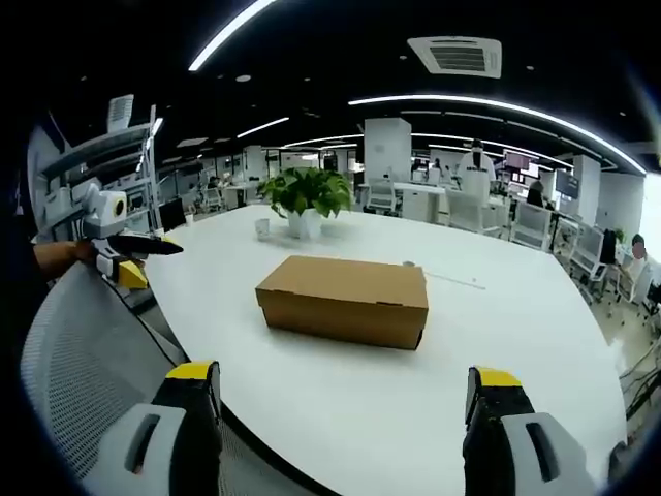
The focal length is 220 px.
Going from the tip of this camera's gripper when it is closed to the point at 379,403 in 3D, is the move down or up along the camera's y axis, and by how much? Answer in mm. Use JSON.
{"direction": "down", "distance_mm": 136}

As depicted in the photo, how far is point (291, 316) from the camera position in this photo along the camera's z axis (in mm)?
381

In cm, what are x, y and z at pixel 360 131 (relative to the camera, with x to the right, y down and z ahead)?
(52.9, -373.1, 523.7)

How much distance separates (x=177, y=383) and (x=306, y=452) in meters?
0.213

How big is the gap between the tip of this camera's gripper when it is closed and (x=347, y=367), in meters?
0.220

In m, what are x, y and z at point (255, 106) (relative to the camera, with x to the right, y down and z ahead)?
(-1.920, -3.534, 3.619)

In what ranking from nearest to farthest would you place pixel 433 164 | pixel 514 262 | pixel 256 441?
1. pixel 256 441
2. pixel 514 262
3. pixel 433 164

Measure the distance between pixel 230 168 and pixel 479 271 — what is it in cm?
681.1

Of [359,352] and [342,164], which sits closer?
[359,352]

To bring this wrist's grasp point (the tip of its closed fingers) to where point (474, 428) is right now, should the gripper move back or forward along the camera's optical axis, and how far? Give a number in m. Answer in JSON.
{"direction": "back", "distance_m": 0.069}

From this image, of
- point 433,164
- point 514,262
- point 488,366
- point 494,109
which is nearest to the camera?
point 488,366

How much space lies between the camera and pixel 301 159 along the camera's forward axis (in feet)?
17.994

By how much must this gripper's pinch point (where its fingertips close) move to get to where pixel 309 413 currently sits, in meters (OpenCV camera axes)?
(-0.055, 0.145, 0.116)

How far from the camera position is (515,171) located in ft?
7.532

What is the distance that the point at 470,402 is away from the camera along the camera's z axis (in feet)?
0.252

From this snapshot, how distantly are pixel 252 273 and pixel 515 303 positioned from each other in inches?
29.79

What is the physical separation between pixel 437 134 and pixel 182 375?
6.932m

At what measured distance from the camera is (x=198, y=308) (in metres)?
0.452

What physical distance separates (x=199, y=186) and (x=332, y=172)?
6214 mm

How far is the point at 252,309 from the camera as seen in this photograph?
0.461 meters

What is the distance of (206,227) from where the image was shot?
122.8 cm

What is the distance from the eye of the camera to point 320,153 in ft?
17.801

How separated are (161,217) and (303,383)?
8.638 ft

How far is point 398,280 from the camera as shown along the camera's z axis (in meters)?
0.384

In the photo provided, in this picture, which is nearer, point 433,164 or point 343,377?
point 343,377

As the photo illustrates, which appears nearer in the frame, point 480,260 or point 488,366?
point 488,366

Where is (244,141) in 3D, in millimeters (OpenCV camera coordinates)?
(-2922, -3733, 5275)
